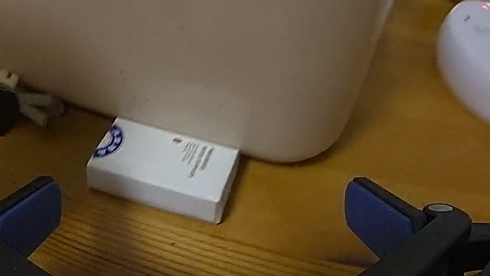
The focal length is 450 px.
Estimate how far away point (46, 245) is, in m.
0.165
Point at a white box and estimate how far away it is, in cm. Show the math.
Position in the image: (161, 168)
Edge pixels: (95, 151), (230, 187)
Apparent size = √((230 - 95)² + (187 - 151)²) = 140 px
True size ≈ 6.0 cm
Depth = focal length × true size / apparent size = 450 × 6.0 / 140 = 19.3 cm
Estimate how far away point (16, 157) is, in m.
0.199
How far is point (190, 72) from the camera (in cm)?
16.7
